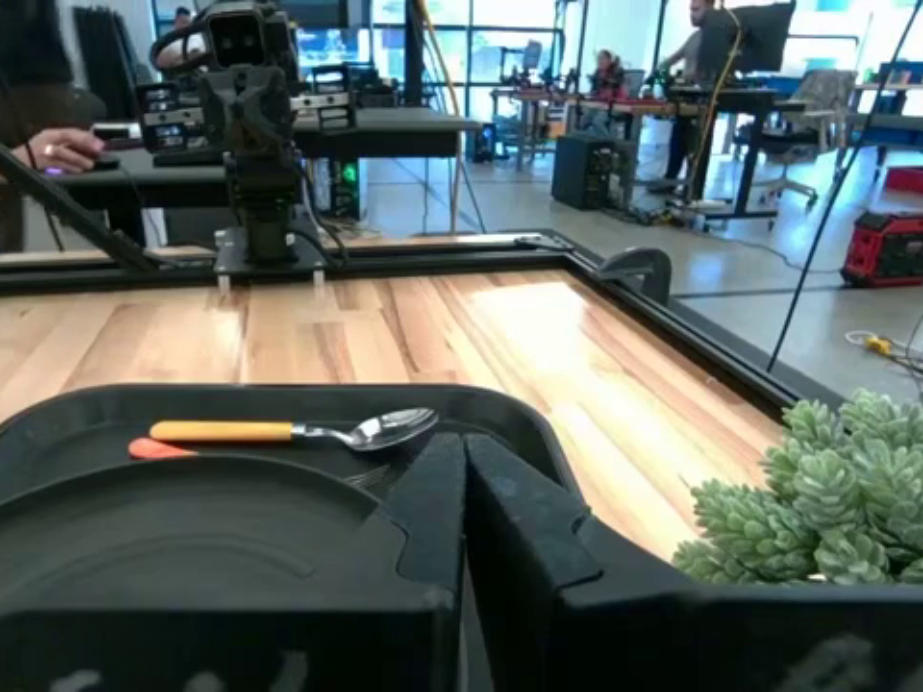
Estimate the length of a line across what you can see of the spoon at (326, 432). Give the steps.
True size: about 17.6 cm
Edge pixels: (160, 441), (427, 428)
Apparent size = sqrt((427 - 160)^2 + (441 - 428)^2) = 267 px
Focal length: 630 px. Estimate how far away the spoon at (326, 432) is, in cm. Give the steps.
Distance = focal length * true size / apparent size = 630 * 17.6 / 267 = 41.5 cm
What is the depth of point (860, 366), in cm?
250.0
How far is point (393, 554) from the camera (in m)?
0.06
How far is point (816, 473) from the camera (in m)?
0.18
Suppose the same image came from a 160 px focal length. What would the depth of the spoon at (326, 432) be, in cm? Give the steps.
Distance = focal length * true size / apparent size = 160 * 17.6 / 267 = 10.5 cm
